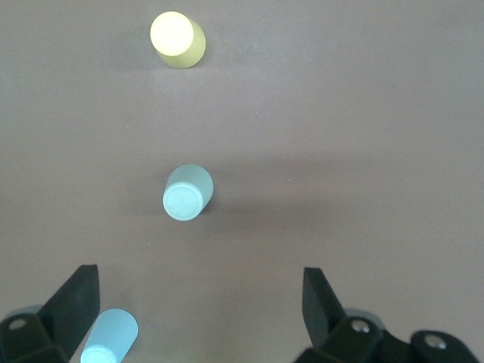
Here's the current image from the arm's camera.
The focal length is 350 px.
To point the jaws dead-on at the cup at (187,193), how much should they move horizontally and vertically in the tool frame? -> 4 centimeters to the left and 4 centimeters down
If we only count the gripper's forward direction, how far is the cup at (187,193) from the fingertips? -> 31 centimeters
